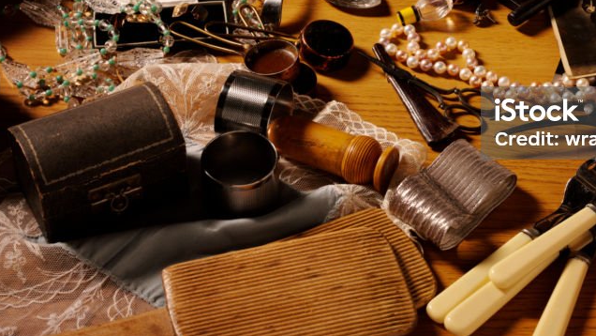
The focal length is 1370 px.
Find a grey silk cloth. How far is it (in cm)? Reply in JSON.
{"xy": [196, 236], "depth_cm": 79.3}
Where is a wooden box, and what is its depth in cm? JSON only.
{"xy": [101, 162], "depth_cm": 77.3}
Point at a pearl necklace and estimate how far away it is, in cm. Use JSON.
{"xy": [491, 78], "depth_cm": 91.1}
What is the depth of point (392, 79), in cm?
90.5
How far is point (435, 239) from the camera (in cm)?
80.2
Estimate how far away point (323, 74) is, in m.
0.910
